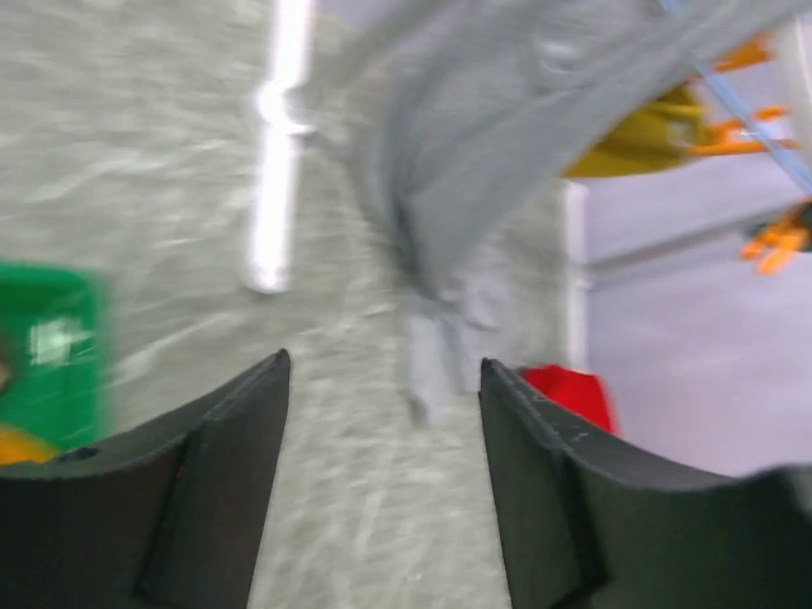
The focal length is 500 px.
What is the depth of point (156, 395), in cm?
37.2
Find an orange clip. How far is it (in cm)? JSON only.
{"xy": [784, 237], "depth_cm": 33.6}
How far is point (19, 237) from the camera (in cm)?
33.2
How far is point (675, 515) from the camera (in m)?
0.046
